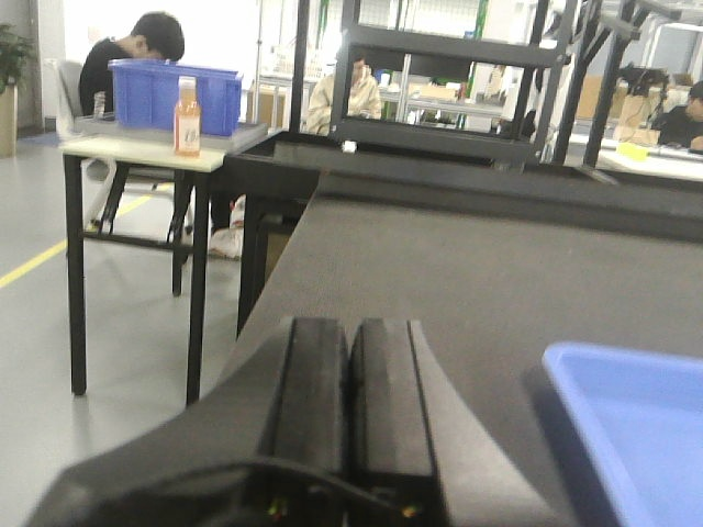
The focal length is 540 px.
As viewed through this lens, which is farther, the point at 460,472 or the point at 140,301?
the point at 140,301

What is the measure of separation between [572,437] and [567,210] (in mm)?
666

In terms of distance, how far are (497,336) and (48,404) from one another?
50.39 inches

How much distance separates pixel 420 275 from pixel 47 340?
1.444m

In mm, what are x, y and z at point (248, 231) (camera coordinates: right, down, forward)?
(-238, -20, 1425)

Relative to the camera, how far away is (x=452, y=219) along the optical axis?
3.061 feet

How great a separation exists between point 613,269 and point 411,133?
0.922m

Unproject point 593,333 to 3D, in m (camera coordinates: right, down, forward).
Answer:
(0.261, 0.097, 0.565)

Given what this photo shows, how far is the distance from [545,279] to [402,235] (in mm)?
215

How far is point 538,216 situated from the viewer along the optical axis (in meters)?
0.976

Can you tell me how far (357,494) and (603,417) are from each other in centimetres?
42.3

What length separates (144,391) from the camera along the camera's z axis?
146.9 centimetres

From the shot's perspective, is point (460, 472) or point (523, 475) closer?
point (460, 472)

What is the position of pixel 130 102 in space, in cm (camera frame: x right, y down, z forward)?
(-53.5, -34.8, 140.0)

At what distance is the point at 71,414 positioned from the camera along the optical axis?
1.364 m

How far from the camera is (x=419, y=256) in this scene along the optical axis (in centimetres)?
74.3

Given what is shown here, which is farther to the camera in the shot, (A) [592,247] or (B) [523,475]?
(A) [592,247]

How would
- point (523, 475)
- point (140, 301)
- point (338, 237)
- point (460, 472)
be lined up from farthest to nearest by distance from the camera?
point (140, 301) > point (338, 237) > point (523, 475) > point (460, 472)

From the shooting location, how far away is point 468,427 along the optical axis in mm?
82

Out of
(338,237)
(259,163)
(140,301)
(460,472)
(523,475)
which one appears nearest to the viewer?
(460,472)

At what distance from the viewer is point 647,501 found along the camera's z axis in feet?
1.132

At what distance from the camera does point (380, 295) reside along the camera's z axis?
60.1cm

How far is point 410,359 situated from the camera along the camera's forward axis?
0.330 ft
